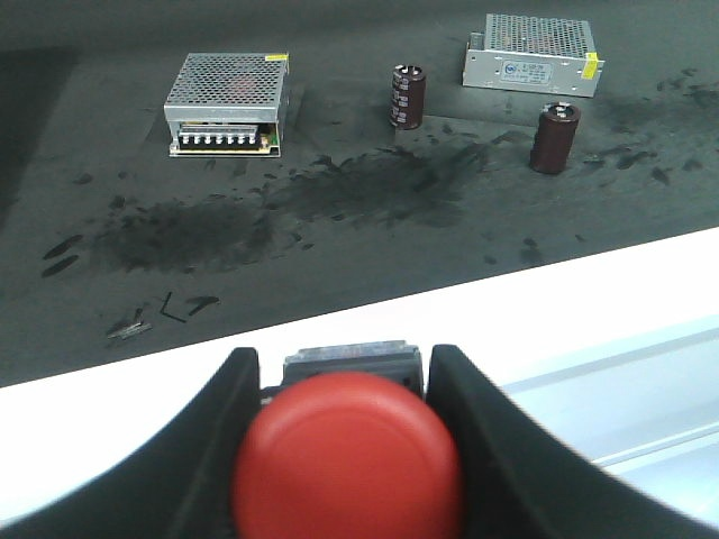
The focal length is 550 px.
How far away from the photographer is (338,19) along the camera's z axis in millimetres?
716

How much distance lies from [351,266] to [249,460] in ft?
0.978

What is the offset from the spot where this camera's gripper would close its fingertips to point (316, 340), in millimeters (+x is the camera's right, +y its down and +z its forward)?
(-18, 23, 189)

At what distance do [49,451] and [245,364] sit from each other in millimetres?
221

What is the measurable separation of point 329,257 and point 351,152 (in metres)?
0.136

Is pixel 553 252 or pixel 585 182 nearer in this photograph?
pixel 553 252

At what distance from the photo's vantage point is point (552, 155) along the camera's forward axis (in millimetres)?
452

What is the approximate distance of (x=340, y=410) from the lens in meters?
0.090

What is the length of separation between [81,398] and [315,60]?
45.9 centimetres

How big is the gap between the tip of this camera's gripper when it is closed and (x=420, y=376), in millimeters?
18

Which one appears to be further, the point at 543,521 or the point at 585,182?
the point at 585,182

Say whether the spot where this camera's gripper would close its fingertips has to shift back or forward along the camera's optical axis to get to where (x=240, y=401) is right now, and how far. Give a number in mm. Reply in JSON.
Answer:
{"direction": "back", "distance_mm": 26}

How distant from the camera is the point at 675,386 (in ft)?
1.174

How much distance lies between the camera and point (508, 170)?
46.9 cm

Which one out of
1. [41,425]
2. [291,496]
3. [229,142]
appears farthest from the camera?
[229,142]

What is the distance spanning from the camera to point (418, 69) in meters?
0.496

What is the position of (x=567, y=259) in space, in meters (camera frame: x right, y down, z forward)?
(0.154, 0.010, 0.390)

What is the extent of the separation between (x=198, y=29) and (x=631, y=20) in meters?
0.545

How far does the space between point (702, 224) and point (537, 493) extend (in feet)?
1.400

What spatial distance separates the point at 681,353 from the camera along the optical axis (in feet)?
1.180

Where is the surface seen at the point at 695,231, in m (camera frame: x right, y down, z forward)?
(0.232, -0.009, 0.374)

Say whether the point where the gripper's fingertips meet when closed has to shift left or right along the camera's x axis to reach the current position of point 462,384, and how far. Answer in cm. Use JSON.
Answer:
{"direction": "right", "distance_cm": 2.0}

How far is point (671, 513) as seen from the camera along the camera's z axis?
64 mm

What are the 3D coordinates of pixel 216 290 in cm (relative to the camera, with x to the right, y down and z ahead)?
(-8.7, 3.0, 37.0)

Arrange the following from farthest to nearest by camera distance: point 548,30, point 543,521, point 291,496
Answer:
point 548,30
point 291,496
point 543,521

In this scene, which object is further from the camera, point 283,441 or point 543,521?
point 283,441

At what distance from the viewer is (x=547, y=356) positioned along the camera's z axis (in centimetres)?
30.8
